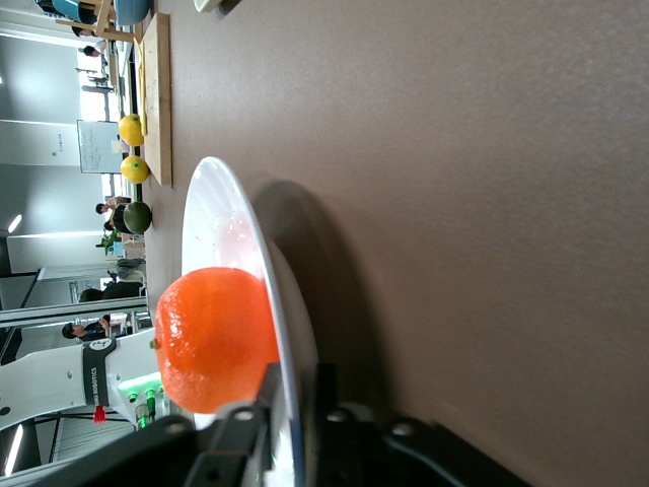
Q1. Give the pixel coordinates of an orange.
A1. column 214, row 339

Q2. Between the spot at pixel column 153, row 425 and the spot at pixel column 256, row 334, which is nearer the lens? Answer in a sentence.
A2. Checking the spot at pixel column 256, row 334 against the spot at pixel column 153, row 425, the one with less depth is the spot at pixel column 153, row 425.

